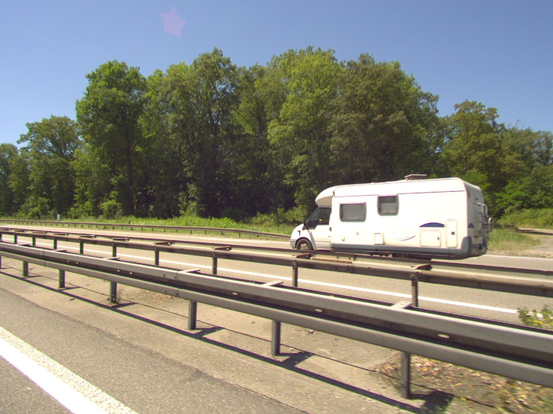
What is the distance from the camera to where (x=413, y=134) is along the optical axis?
4344 cm

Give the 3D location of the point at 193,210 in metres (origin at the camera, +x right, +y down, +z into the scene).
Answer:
(-12.34, 0.44, 55.30)

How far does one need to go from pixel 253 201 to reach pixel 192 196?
8629 mm

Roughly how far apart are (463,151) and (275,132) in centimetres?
2452

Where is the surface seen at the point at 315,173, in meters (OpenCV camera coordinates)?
(4.13, -3.57, 41.51)

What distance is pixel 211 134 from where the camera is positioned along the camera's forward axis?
5045cm

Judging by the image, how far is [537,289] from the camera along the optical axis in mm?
4744

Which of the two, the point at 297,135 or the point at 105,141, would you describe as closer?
the point at 297,135

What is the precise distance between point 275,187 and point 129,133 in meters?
26.5

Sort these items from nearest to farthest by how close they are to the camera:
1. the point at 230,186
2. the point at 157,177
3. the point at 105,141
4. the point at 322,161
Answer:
the point at 322,161 → the point at 230,186 → the point at 105,141 → the point at 157,177

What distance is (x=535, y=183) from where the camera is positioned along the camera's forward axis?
1009cm

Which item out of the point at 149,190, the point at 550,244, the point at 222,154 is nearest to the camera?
the point at 550,244

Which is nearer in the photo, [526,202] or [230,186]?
[526,202]

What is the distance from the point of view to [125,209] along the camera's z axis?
61.6 meters

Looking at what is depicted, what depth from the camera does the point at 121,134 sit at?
70.9 m

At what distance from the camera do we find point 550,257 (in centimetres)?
983

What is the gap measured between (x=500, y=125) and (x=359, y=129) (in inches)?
1179

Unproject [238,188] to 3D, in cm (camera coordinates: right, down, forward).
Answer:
(-632, -295, 6128)

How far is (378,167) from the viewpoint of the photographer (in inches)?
1471

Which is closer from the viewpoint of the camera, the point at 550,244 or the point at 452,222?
the point at 550,244

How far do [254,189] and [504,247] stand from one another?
4119 centimetres

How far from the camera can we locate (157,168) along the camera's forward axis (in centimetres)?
6931

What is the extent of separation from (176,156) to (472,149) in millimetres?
42933
